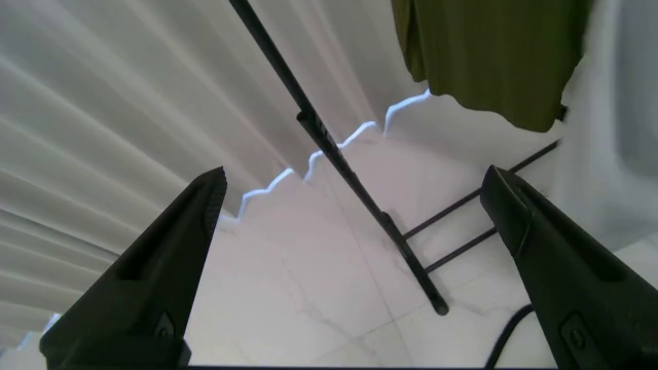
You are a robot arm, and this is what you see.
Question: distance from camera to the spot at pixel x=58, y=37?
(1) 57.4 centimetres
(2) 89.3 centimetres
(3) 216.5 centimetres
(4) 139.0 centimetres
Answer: (2) 89.3 centimetres

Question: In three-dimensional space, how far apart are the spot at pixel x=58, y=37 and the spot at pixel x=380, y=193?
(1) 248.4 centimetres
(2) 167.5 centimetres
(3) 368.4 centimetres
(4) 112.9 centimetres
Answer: (4) 112.9 centimetres

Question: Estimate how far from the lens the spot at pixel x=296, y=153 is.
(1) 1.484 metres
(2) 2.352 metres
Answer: (1) 1.484 metres

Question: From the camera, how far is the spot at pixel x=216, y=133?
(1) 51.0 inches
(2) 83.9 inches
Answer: (1) 51.0 inches

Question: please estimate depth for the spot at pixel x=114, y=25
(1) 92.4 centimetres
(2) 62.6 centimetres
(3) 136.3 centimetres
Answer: (1) 92.4 centimetres

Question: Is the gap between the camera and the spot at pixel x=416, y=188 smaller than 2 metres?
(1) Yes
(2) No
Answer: (1) Yes

